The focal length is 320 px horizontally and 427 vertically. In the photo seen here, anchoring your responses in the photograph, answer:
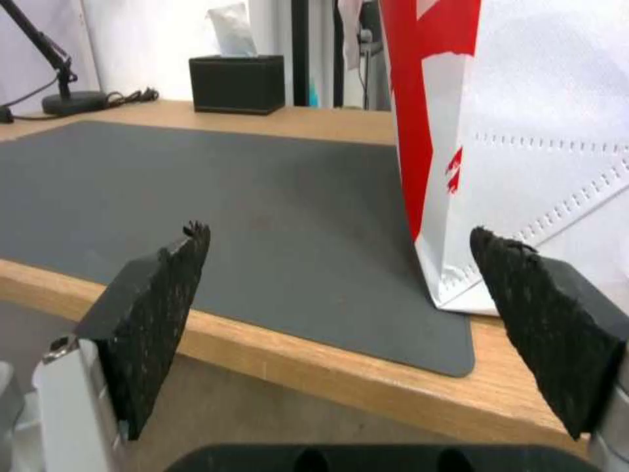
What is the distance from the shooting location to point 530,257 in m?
0.096

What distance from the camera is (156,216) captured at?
1.209ft

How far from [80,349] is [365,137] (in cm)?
56.6

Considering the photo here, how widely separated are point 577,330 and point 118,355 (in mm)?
112

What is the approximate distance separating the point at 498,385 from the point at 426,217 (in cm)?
9.5

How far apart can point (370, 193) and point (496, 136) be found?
21.0 centimetres

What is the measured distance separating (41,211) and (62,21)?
2.704 ft

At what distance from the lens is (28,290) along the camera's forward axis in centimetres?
29.9

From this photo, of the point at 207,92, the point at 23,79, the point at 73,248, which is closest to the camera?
the point at 73,248

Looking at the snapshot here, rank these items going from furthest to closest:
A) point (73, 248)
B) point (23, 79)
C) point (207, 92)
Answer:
point (23, 79) > point (207, 92) > point (73, 248)

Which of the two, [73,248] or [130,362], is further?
[73,248]

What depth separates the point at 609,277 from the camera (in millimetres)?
194

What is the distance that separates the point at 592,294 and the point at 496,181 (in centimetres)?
13.1

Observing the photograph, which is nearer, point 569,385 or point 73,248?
point 569,385

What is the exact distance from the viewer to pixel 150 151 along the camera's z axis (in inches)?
21.85

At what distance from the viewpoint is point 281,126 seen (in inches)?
26.38

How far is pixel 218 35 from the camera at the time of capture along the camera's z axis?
0.753 metres

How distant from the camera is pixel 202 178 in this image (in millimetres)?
453

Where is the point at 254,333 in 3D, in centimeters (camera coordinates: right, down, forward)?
(-4.4, 5.3, 23.0)

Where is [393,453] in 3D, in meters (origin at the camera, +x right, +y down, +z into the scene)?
(0.013, 0.026, 0.051)

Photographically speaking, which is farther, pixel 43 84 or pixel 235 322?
pixel 43 84

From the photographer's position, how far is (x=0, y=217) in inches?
14.84

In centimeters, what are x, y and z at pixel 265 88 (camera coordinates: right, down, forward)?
(-11.8, -26.3, 75.0)
